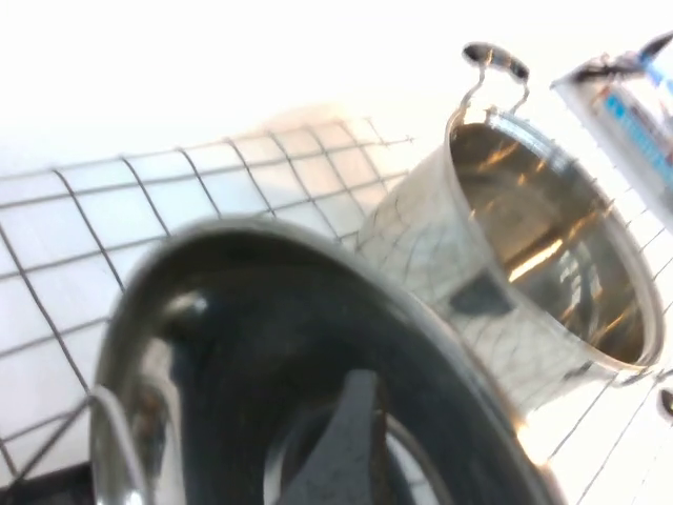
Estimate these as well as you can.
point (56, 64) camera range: 33.7 centimetres
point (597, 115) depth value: 110.7 centimetres
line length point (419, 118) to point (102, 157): 44.5 centimetres
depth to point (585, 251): 53.9 centimetres
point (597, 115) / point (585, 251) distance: 66.6 centimetres
